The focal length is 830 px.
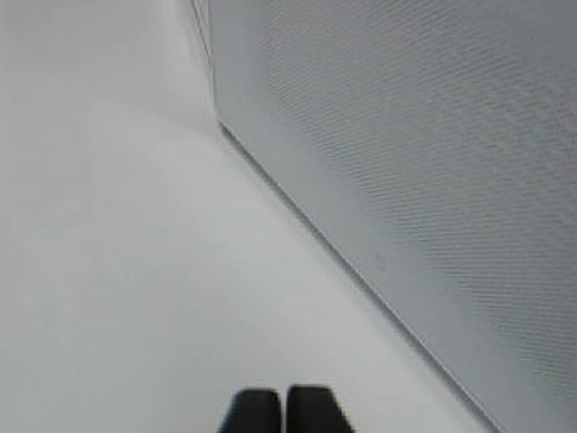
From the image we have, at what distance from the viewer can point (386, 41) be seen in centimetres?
32.0

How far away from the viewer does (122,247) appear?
0.435 meters

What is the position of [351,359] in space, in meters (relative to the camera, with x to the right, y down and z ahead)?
(0.029, 0.067, 0.387)

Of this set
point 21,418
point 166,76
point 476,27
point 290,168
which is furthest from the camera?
point 166,76

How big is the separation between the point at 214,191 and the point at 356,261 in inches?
3.81

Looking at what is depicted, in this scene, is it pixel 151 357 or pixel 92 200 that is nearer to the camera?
pixel 151 357

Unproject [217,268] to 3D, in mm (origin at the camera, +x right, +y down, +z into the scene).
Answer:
(-36, 26, 426)

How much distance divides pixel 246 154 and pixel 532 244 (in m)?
0.226

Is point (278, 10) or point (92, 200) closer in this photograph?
point (278, 10)

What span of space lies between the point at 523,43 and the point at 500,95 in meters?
0.022

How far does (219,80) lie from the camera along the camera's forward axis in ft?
1.563

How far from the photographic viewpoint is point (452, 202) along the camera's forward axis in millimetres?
321

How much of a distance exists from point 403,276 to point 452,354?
0.133ft

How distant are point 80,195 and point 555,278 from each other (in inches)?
10.79

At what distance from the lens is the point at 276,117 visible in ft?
1.409

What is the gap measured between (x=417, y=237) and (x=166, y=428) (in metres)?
0.137

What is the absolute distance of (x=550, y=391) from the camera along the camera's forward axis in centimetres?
31.3

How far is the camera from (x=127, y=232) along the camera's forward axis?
1.451ft

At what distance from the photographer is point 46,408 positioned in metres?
0.370

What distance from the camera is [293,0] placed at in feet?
1.210

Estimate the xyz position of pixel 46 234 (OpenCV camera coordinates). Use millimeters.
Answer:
(-128, 9, 442)

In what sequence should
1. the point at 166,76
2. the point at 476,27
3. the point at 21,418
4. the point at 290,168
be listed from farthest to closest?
the point at 166,76
the point at 290,168
the point at 21,418
the point at 476,27

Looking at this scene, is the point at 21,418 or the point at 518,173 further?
the point at 21,418
